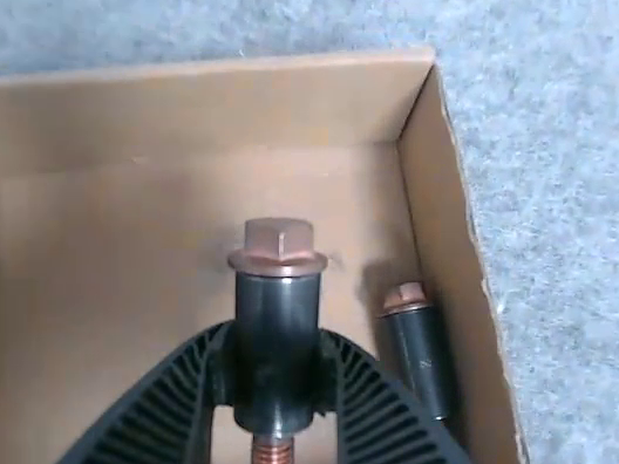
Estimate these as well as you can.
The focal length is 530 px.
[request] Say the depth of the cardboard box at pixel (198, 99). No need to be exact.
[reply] 17 centimetres
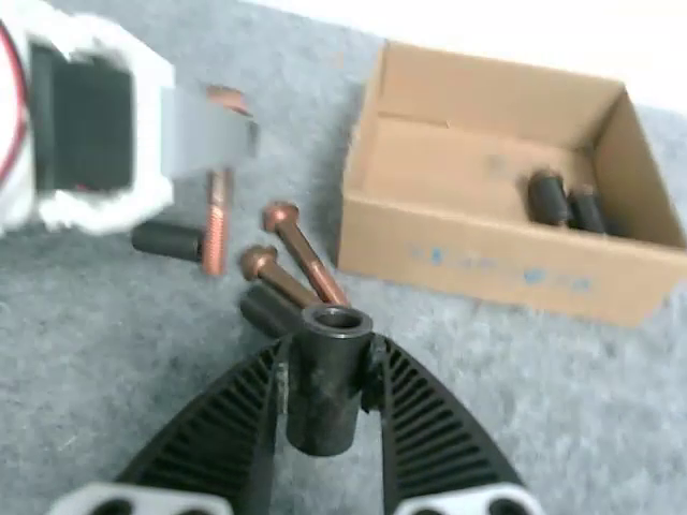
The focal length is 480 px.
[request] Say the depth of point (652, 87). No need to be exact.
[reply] 38 centimetres
